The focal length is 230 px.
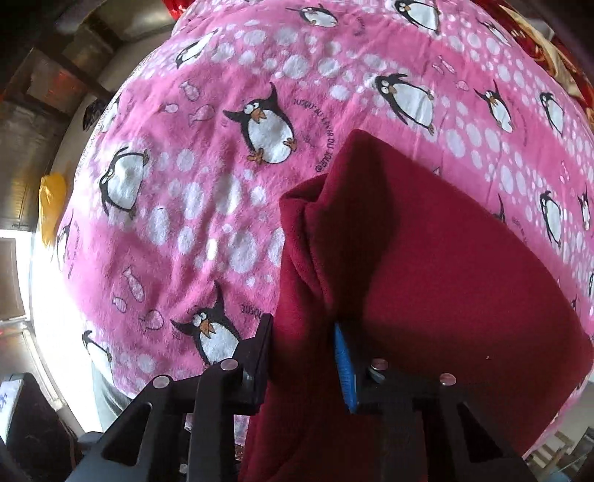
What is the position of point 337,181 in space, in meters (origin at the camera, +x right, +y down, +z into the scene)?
(0.018, -0.038, 0.103)

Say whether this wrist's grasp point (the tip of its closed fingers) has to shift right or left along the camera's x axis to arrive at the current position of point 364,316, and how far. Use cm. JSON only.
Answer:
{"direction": "right", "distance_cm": 3.2}

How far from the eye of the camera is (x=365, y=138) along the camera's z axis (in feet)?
0.341

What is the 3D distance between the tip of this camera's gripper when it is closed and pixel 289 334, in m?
0.031

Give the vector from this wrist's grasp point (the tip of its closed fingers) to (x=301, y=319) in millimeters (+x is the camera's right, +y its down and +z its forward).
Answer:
(0, -11, -30)

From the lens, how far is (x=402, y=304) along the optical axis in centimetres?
10.9

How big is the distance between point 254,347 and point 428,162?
133mm

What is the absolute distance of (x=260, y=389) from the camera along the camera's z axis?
0.071 meters

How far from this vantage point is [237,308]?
11.3cm

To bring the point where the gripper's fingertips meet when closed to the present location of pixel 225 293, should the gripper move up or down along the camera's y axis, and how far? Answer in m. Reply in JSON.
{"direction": "up", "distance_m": 0.021}

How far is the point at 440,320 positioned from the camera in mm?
107

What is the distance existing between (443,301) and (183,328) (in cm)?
14.4

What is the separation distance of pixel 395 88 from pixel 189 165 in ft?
0.436

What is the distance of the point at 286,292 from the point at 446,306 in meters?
0.089

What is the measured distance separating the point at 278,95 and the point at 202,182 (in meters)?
0.065

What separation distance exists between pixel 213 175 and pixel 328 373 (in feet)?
0.382

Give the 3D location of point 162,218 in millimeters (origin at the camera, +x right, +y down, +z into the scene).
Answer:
(-74, -24, 107)

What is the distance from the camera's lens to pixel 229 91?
101 millimetres

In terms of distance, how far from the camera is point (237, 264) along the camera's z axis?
11.2 centimetres

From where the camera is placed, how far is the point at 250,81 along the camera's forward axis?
0.331ft

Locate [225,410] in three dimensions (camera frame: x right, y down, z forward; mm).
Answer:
(-21, 43, 55)

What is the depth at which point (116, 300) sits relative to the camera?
103mm
